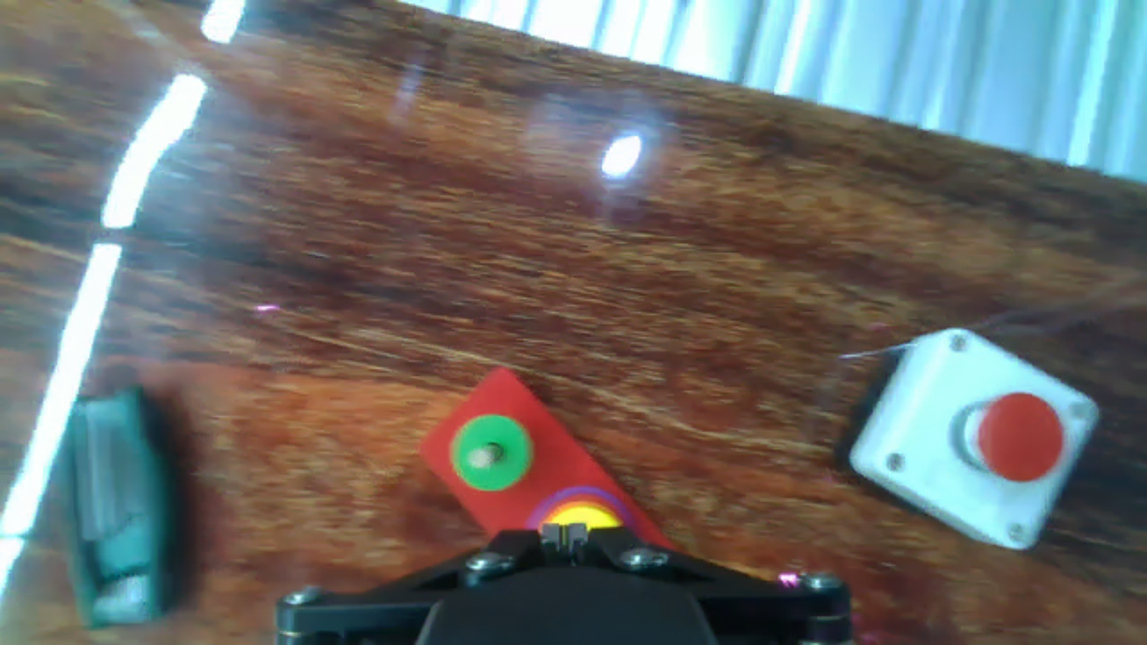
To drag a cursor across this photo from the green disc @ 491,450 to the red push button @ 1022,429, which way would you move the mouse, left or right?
right
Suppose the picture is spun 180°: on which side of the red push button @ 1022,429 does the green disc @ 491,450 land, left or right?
right
